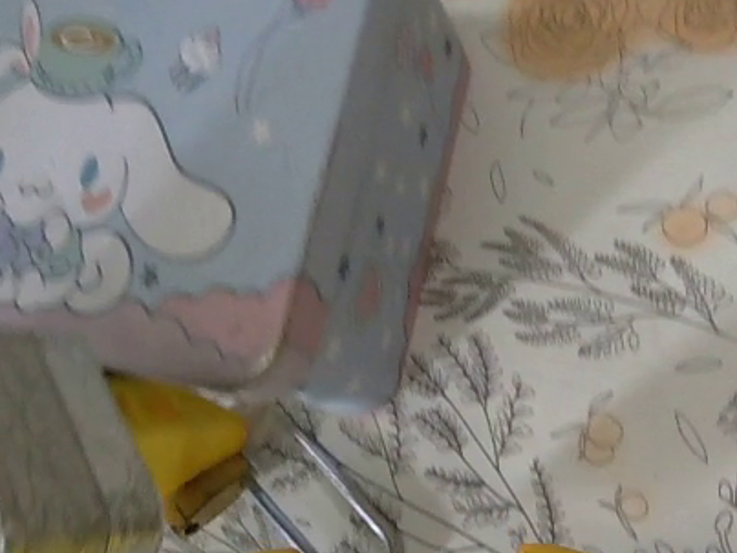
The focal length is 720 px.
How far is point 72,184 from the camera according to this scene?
0.184 metres

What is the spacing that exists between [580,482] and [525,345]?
0.041 metres

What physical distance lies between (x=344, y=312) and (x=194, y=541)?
0.346 ft

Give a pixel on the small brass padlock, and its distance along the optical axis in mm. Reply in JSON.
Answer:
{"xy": [207, 495], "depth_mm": 211}

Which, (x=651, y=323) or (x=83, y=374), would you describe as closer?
(x=83, y=374)

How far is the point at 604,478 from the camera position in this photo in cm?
18.4

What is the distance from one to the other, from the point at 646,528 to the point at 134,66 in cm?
17.5

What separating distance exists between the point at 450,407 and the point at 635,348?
0.054 metres

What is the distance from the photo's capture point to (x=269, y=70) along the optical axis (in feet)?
0.545

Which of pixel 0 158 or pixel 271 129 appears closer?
pixel 271 129

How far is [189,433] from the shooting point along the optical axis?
196 mm

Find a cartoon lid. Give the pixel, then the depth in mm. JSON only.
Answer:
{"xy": [141, 127], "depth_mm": 178}

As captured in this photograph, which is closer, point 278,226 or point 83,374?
point 83,374

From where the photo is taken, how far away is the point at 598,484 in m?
0.184

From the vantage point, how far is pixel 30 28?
0.675 ft

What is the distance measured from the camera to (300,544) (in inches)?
8.37

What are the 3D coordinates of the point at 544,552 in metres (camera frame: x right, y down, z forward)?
(0.021, 0.033, 0.083)

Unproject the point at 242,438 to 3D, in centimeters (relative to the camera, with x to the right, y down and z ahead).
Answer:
(-3.8, 4.9, 21.5)

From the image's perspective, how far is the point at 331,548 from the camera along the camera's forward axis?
0.208 meters
